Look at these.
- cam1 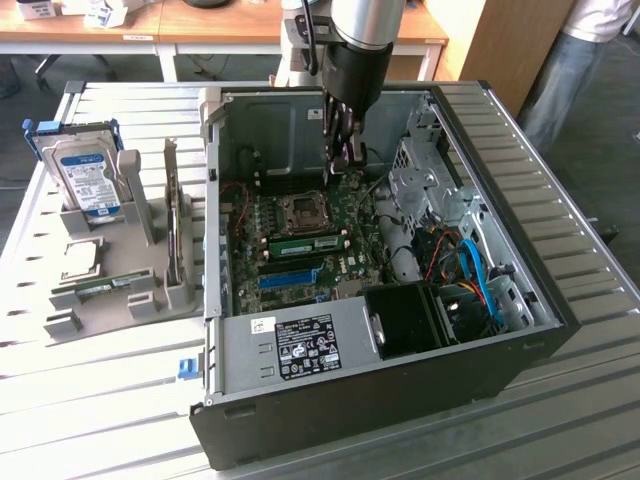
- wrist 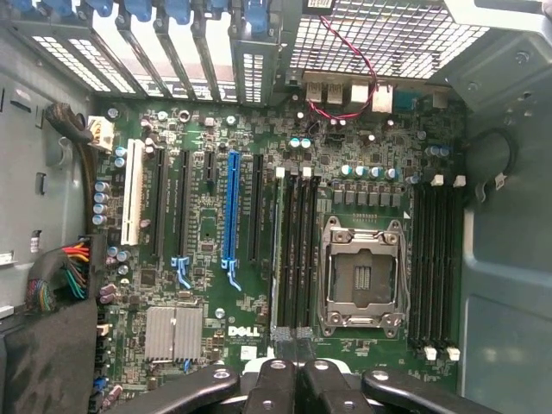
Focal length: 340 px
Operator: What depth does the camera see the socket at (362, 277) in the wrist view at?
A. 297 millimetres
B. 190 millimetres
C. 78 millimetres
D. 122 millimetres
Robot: A
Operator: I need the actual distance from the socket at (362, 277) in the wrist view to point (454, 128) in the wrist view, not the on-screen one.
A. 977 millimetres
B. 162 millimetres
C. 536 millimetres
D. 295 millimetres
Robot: B
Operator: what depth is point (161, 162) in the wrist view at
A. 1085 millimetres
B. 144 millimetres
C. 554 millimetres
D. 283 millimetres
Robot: D
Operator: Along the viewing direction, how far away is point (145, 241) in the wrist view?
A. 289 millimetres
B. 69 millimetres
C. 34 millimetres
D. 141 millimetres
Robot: A
